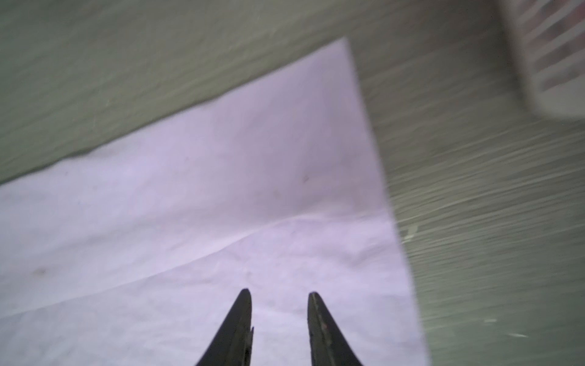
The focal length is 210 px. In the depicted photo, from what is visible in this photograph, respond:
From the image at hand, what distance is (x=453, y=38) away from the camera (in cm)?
13.7

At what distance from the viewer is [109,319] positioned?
0.18m

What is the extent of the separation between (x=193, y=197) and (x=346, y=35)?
6.45 inches

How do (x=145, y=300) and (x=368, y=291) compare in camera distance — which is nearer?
(x=368, y=291)

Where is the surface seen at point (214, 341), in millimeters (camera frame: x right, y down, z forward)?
(-21, 47, 65)

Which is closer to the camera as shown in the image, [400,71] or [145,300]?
[400,71]

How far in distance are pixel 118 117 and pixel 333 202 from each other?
0.19 meters

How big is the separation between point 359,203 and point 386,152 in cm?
3.9

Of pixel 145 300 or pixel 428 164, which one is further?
pixel 145 300

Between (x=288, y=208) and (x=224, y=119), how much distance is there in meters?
0.08

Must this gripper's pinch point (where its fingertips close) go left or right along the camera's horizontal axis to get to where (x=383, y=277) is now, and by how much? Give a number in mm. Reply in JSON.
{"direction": "right", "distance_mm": 74}

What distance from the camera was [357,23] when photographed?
0.15 m

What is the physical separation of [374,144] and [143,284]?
0.22 m

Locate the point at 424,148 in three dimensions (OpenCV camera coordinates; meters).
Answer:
(0.099, -0.023, 0.142)

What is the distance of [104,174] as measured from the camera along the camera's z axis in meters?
0.18

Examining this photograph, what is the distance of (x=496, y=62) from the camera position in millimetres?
134

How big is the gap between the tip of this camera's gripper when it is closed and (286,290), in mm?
69

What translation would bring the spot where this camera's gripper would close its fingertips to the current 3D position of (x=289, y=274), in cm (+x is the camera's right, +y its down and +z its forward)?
(0.8, 1.4, 6.3)

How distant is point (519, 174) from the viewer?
133mm

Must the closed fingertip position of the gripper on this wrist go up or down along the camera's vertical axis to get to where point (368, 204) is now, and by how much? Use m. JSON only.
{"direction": "up", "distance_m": 0.037}

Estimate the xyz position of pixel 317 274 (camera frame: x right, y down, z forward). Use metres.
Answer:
(0.027, 0.063, 0.154)

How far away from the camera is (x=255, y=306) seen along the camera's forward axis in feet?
0.53

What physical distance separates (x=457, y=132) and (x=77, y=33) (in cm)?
32.0

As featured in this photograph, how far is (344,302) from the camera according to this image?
15.2cm

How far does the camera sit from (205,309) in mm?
168
